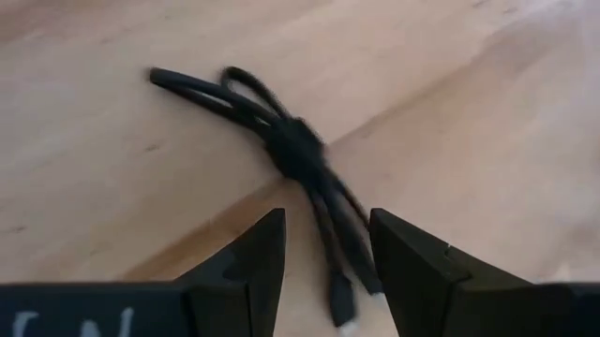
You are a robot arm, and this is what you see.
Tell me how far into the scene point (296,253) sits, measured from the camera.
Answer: 118 mm.
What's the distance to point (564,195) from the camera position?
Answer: 185 mm.
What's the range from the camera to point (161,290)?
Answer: 35 mm.
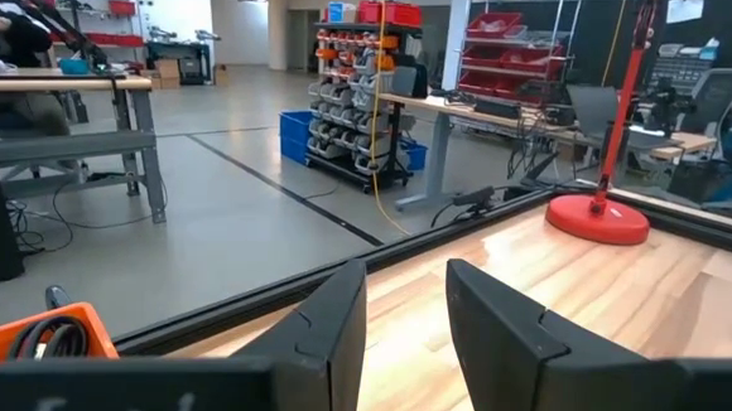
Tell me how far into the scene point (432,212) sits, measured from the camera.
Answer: 3023 mm.
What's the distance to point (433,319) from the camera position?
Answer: 397 mm.
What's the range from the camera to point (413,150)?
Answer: 3614 mm.
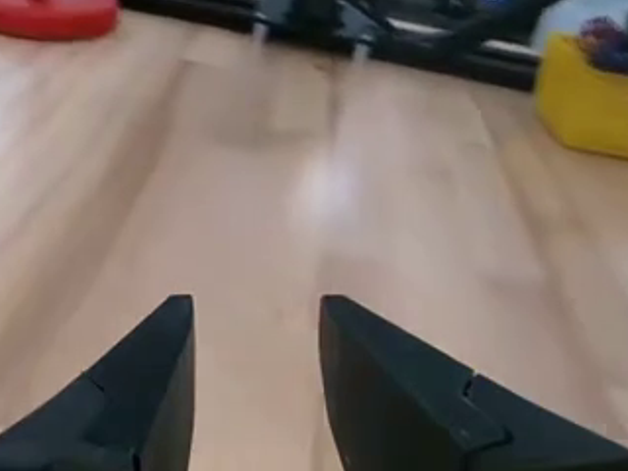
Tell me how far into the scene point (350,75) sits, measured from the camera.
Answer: 634 mm.
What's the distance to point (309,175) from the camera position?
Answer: 440 mm.
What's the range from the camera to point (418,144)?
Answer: 528 mm.
